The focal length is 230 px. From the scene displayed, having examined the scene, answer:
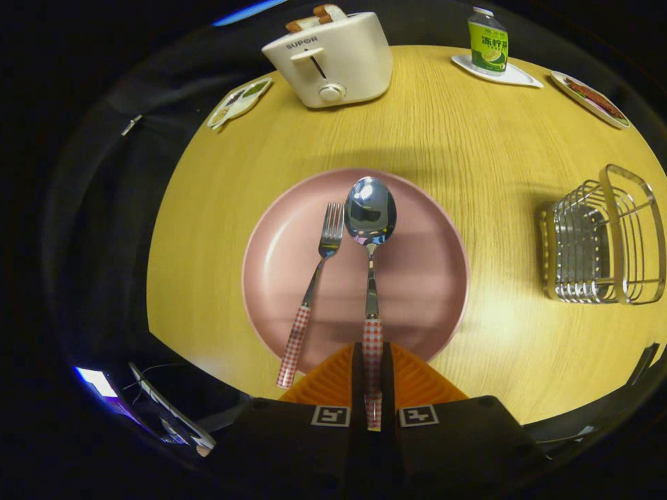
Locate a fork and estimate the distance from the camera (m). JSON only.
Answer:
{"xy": [317, 269], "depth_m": 0.216}

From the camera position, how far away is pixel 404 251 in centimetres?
19.1

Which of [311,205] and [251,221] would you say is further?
[251,221]

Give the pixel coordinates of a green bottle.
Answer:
[487,42]

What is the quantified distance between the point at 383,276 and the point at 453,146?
17.5 cm

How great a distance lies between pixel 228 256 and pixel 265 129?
0.798 ft

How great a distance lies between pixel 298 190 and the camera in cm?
22.9

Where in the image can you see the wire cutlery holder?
(603, 239)

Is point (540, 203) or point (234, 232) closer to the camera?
point (540, 203)

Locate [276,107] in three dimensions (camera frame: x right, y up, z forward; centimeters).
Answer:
(-12.2, 30.2, 33.5)

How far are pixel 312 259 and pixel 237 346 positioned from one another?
0.580 ft

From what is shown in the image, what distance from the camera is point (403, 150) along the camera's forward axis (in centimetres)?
21.8

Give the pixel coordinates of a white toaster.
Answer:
(331, 58)

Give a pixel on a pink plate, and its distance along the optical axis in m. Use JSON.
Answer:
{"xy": [285, 256], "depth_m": 0.235}

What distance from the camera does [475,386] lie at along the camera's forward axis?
0.476 ft

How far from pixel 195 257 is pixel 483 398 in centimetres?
38.9

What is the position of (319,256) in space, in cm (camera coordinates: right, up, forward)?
(-1.3, -0.7, 22.2)

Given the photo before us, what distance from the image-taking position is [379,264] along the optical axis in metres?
0.198

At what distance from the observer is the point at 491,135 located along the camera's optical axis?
179mm

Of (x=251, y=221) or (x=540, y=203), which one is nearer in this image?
(x=540, y=203)

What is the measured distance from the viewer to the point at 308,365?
194 millimetres

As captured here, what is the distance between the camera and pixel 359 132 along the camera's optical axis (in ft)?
0.808

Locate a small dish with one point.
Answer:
(239, 103)
